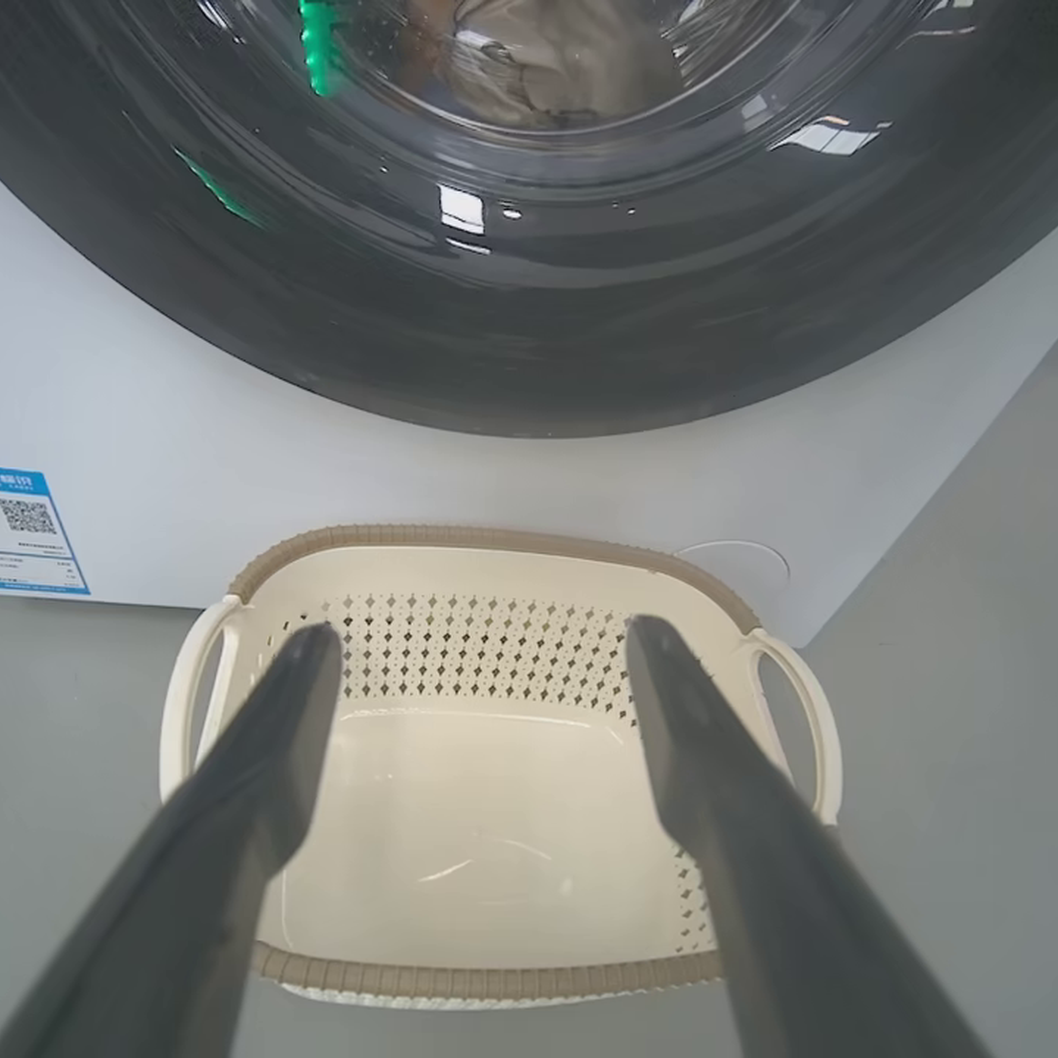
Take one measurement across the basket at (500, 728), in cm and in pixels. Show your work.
Physical size ≈ 22.4 cm
Endpoints: (500, 532), (500, 1005)
Apparent size = 1005 - 532 = 473 px
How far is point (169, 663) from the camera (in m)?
0.452
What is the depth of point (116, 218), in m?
0.252
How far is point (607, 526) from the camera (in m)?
0.423
